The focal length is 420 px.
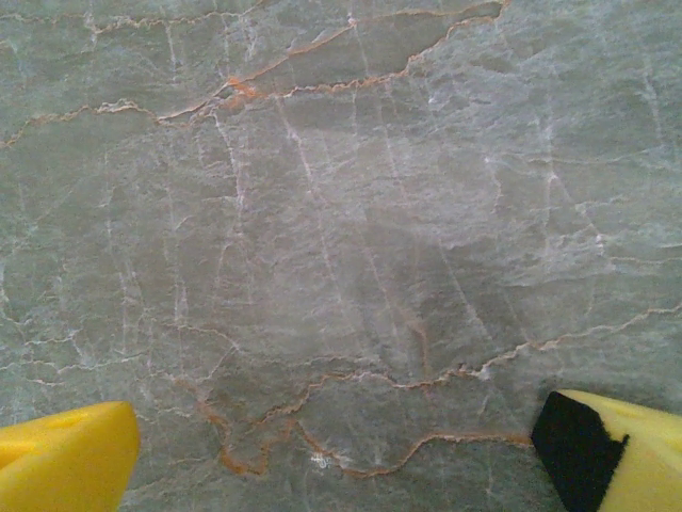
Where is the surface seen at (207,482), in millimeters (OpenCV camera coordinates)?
(-34, 60, 111)

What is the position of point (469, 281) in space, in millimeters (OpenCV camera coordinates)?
(31, 6, 98)

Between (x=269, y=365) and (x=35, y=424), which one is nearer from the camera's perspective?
(x=35, y=424)

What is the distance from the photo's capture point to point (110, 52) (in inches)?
5.15

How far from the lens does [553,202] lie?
95mm

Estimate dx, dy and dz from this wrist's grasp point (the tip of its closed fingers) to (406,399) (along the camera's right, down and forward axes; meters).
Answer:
(0.016, -0.001, 0.006)

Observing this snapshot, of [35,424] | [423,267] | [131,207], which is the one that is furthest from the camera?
[131,207]

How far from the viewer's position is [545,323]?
0.307 feet

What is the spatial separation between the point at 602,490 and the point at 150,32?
162 mm

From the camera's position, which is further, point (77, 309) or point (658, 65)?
point (77, 309)

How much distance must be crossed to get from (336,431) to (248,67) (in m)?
0.101

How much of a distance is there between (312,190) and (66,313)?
86 millimetres

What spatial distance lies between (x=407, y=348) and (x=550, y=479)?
41mm

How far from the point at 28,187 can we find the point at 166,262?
0.059 metres

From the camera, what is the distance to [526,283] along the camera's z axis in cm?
9.5

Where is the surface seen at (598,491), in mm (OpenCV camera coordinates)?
(49, 43, 77)

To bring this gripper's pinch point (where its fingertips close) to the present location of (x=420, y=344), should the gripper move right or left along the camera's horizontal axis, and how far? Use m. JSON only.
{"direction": "right", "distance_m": 0.019}

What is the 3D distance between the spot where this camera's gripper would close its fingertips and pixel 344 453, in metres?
0.017

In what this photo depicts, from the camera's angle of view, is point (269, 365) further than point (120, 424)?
Yes

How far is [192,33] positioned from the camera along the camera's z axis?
12.4 cm

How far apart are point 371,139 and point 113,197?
80 mm

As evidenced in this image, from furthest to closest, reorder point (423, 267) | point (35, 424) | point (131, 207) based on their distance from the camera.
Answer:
point (131, 207) → point (423, 267) → point (35, 424)

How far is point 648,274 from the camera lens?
8.9 cm

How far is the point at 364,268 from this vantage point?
0.105 meters

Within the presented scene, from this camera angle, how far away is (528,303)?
9.5 cm

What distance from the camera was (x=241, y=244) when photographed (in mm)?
114

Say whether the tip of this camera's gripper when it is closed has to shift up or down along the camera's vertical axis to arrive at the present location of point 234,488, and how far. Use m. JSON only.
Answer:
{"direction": "down", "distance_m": 0.026}
